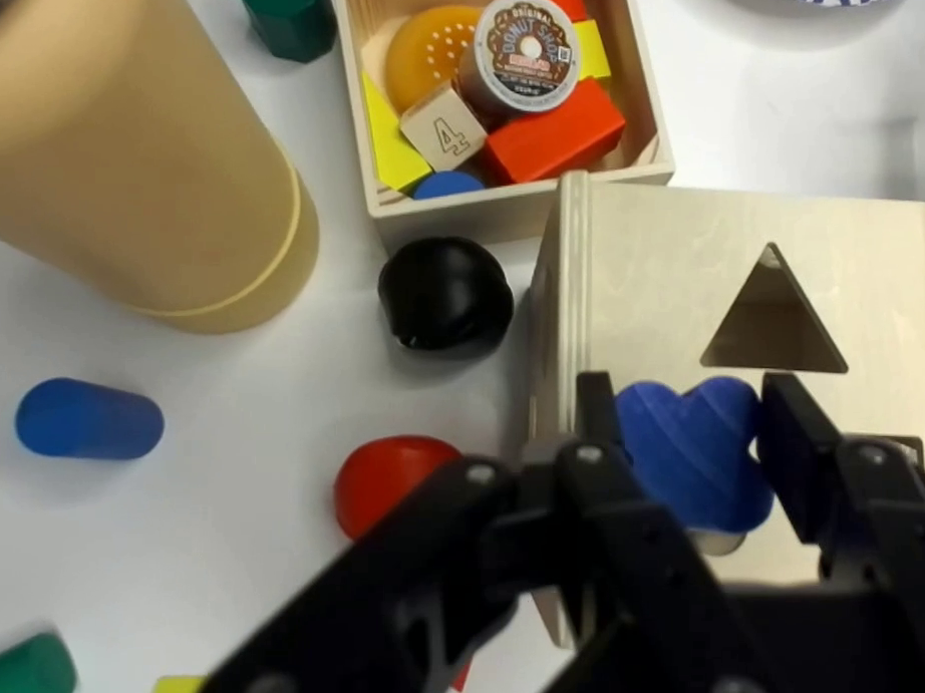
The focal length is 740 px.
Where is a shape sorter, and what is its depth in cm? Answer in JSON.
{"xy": [655, 276], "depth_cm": 23.1}
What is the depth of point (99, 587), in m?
0.324
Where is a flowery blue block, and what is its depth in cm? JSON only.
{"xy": [690, 457], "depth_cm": 16.7}
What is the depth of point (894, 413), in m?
0.231
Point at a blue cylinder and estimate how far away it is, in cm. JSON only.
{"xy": [89, 417], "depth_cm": 27.4}
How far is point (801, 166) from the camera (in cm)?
39.7
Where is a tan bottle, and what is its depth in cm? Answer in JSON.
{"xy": [153, 177], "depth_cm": 20.6}
